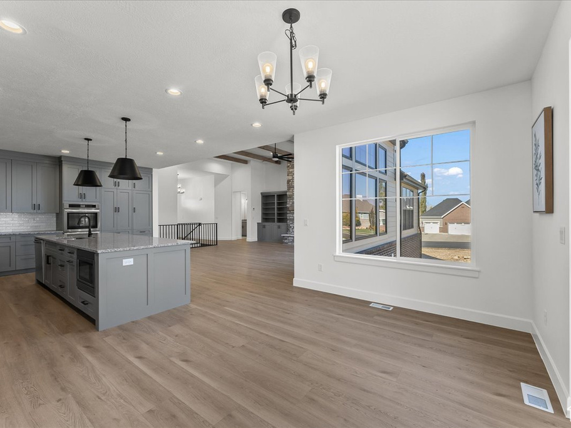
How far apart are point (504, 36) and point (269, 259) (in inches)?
248

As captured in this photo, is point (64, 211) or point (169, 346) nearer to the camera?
point (169, 346)

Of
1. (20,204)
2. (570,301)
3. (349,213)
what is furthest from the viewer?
(20,204)

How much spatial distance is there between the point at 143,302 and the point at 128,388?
59.2 inches

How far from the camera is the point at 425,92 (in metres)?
3.23

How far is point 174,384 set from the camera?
80.1 inches

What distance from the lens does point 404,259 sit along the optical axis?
3832 mm

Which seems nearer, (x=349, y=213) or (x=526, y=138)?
(x=526, y=138)

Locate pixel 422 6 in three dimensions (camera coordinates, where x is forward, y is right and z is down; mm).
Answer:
(1889, 874, -1332)

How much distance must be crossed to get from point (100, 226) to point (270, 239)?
6761 millimetres

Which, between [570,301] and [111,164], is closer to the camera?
[570,301]

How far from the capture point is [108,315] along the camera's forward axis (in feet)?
9.91

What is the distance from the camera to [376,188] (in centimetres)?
423

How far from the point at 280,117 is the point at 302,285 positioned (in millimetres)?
2643

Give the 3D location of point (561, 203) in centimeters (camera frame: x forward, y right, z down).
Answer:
(199, 182, -7)

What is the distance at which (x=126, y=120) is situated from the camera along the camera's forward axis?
3958 millimetres

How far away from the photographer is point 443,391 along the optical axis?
2.02 meters

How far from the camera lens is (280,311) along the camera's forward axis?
11.8 feet

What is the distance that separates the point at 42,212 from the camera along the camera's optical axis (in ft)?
20.2

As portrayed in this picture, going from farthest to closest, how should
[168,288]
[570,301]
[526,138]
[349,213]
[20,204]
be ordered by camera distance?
[20,204] → [349,213] → [168,288] → [526,138] → [570,301]

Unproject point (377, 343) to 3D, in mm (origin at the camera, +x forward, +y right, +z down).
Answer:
(2725, 848, 1210)

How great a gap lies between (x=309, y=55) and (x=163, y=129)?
3.32 meters

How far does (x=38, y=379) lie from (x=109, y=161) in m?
5.97
